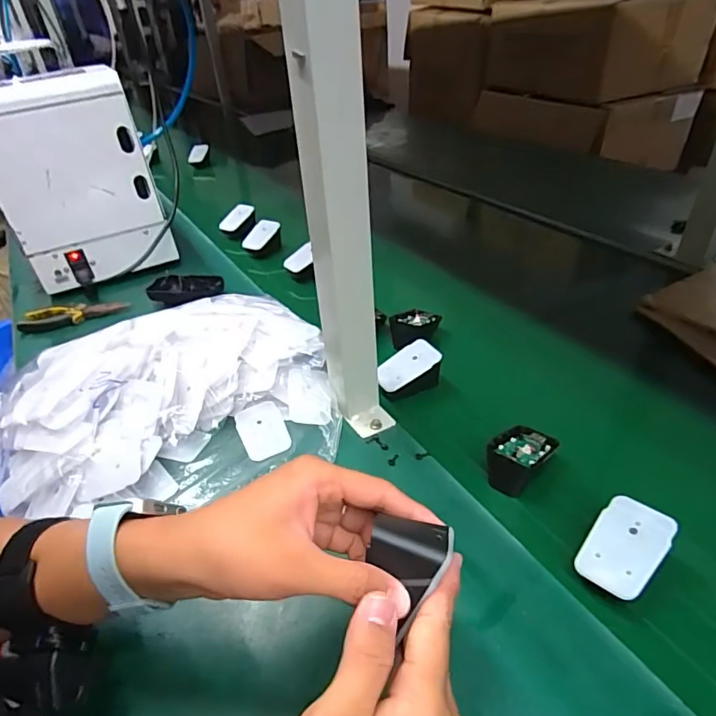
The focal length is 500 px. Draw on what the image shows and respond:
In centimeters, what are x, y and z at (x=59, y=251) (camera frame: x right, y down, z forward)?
(-45.6, -15.5, 77.0)

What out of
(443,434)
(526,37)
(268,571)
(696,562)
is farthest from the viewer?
(526,37)

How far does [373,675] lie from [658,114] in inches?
64.48

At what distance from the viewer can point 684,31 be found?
1.472 metres

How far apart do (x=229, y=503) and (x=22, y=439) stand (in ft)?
1.050

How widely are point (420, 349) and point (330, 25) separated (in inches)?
11.36

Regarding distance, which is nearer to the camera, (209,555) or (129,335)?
(209,555)

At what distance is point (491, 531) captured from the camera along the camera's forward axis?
0.387 m

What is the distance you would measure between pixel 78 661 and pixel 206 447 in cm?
24.2

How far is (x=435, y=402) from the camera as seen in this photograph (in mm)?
535

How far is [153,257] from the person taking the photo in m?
0.838

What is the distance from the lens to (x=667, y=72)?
1452 mm

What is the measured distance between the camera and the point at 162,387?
19.27 inches

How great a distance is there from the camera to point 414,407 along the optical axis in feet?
1.734

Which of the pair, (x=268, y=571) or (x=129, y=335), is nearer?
(x=268, y=571)

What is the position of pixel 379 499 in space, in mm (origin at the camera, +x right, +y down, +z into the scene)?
(12, 82, 276)

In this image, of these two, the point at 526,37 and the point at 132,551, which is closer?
the point at 132,551

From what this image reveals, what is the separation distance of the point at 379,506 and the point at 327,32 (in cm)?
35.3

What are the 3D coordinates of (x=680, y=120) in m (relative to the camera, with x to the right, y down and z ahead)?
(0.884, -0.634, 1.515)

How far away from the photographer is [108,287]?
0.769 m

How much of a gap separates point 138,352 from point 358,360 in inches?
9.14

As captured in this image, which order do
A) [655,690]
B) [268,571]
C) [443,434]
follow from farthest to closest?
[443,434], [655,690], [268,571]

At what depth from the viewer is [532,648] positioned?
1.013ft
